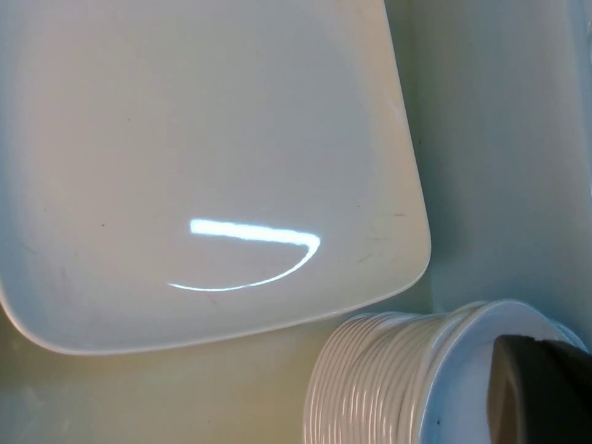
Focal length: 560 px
From the viewpoint of this photo, the plate at (177, 154) is 29.1cm away.
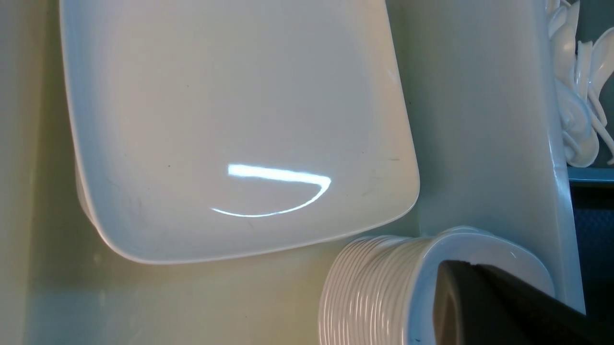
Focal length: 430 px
From the viewpoint of this photo, the stacked bowls at (373, 287) is 29.2cm away.
